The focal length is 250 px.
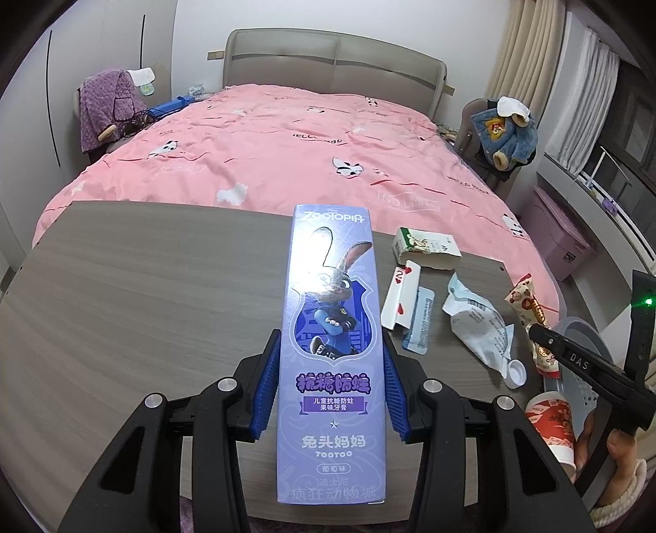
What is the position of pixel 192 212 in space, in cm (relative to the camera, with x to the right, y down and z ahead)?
(-18.0, -8.9, 28.9)

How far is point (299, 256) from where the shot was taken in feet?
0.40

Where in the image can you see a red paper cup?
[551,427]

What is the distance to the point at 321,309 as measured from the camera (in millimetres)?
108

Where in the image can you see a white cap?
(515, 371)

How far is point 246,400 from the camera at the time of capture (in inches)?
2.78

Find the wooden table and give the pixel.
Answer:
(135, 312)

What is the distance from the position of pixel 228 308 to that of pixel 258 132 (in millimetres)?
719

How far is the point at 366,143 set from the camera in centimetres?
81.6

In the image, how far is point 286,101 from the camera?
119.8 centimetres

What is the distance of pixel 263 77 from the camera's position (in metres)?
1.53

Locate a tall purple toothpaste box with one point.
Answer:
(333, 328)

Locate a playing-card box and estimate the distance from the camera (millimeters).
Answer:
(399, 299), 232 millimeters

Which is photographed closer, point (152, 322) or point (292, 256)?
point (292, 256)

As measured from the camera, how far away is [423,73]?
1.48 metres

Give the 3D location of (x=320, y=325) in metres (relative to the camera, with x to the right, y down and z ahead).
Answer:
(-0.004, 0.019, 0.104)

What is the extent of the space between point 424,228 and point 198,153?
603 millimetres

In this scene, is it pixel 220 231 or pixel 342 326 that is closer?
pixel 342 326

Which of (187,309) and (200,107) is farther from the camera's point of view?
(200,107)

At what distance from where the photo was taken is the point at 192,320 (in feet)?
0.65

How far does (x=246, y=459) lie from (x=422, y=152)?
1.10 m

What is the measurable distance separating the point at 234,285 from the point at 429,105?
2.33m
